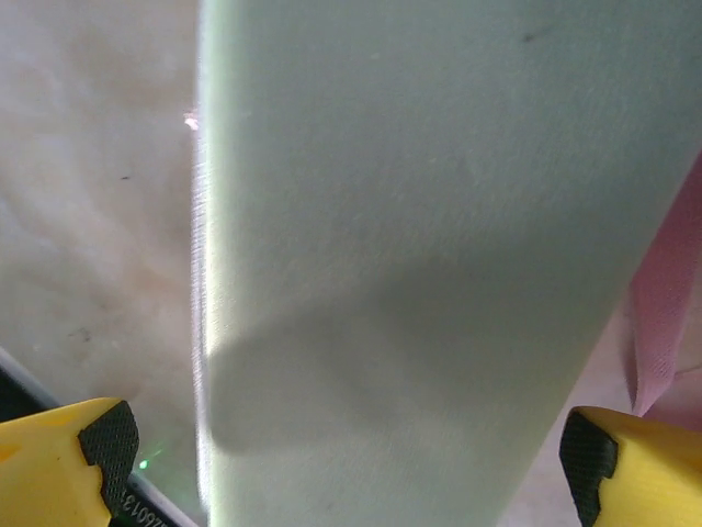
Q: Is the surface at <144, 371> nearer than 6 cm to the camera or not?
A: Nope
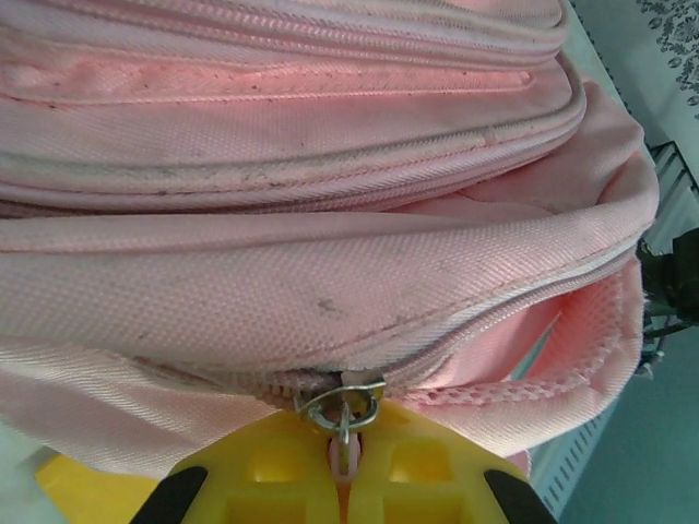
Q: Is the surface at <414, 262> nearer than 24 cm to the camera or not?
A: Yep
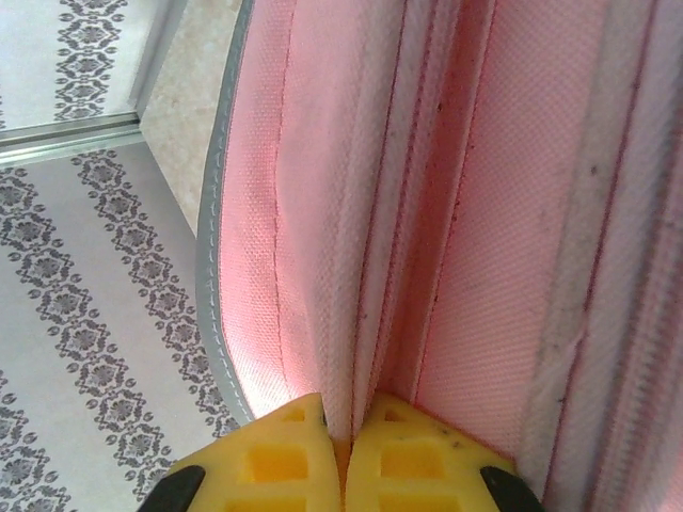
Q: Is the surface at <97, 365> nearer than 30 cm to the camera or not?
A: Nope
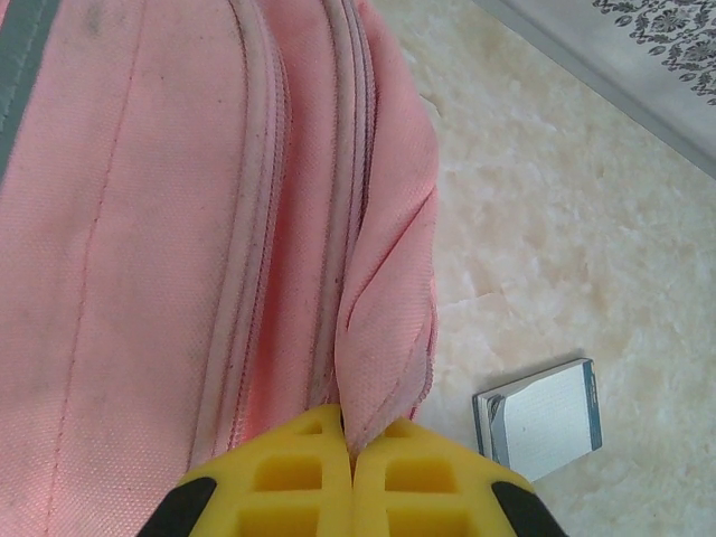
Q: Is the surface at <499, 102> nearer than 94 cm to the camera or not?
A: Yep
